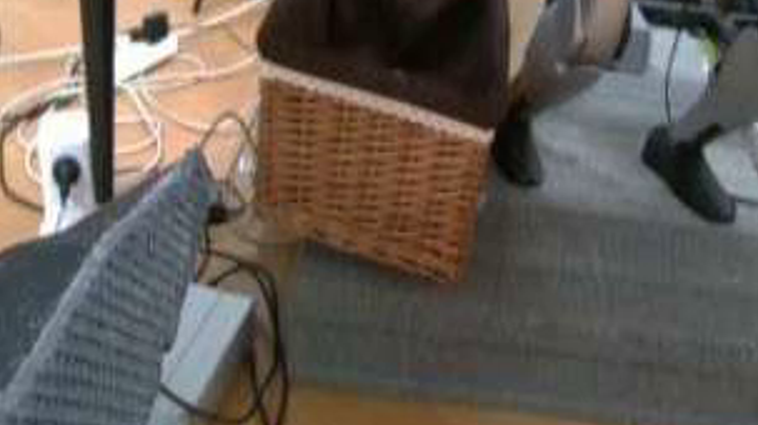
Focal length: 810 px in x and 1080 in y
Prompt: Estimate the distance from the camera to the grey platform at (604, 306).
Response: Looks like 111.4cm.

Prompt: how long the wicker basket at (363, 173) in real life
Response: About 28.7cm.

